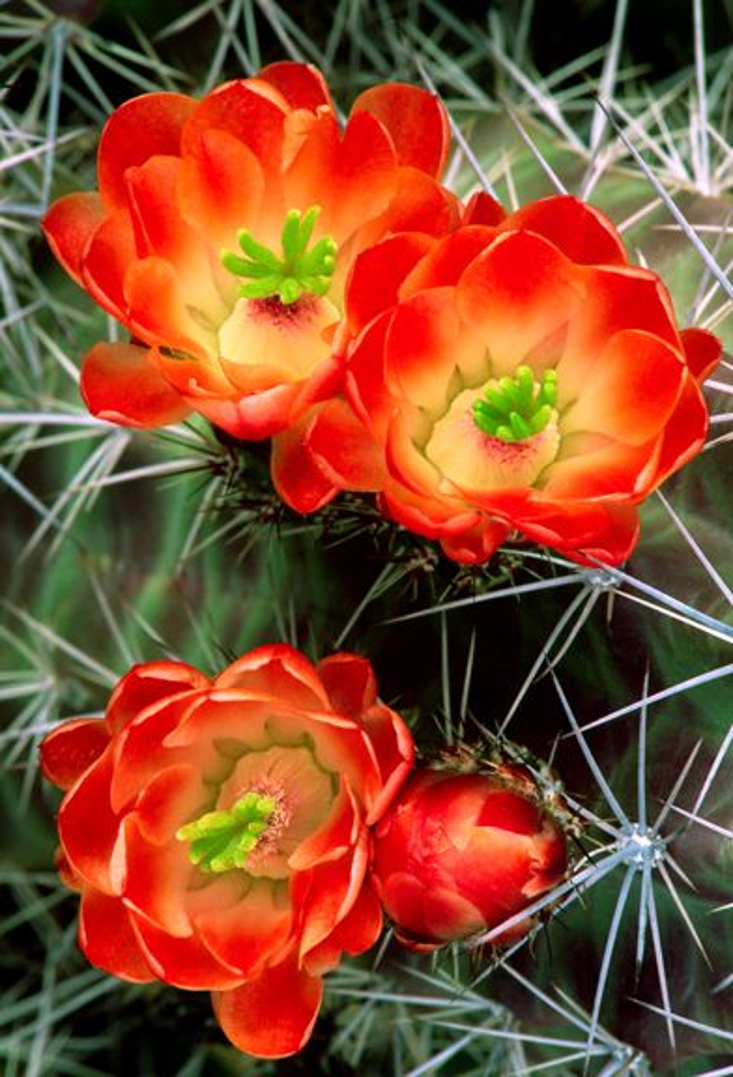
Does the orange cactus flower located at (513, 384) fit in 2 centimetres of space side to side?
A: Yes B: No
B: No
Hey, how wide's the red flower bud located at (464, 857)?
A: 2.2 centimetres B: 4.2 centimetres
A: 2.2 centimetres
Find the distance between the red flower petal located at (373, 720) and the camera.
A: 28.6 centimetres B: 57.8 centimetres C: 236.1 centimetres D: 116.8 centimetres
A: 28.6 centimetres
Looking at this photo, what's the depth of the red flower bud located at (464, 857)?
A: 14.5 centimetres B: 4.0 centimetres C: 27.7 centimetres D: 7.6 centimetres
C: 27.7 centimetres
